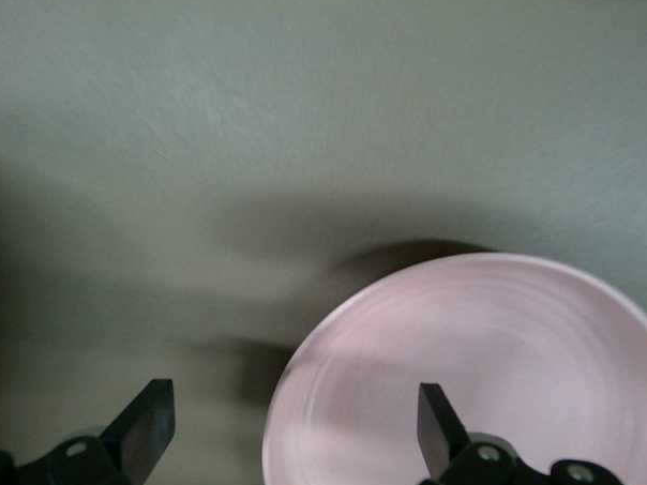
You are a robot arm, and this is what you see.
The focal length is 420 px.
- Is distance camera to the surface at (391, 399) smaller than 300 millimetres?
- yes
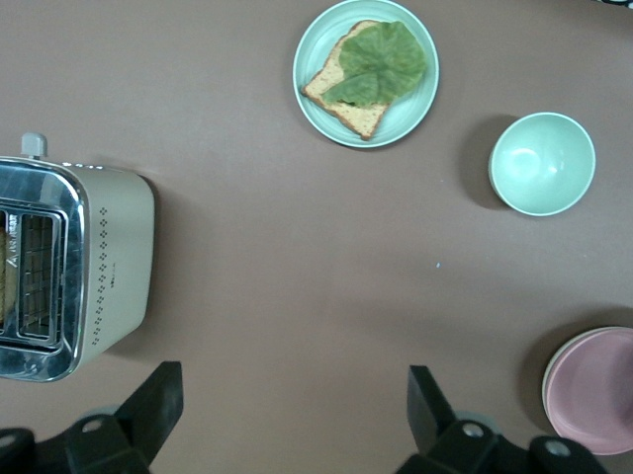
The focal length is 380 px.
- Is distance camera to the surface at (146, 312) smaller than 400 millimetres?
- no
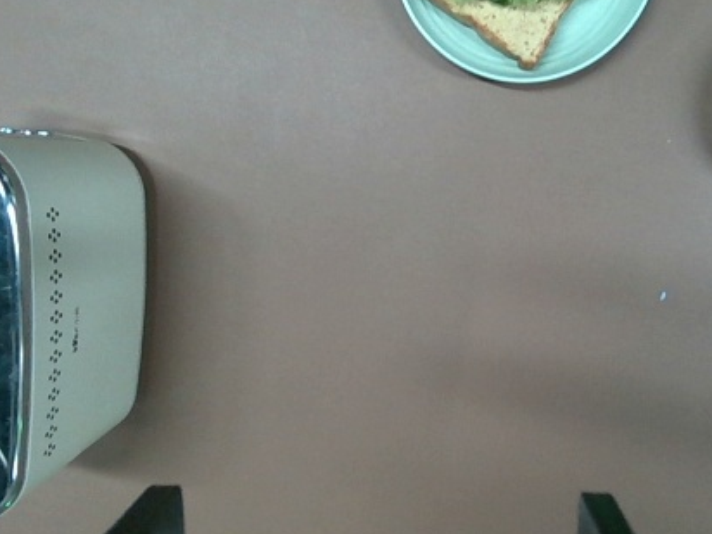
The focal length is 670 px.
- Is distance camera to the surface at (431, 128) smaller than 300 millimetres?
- no
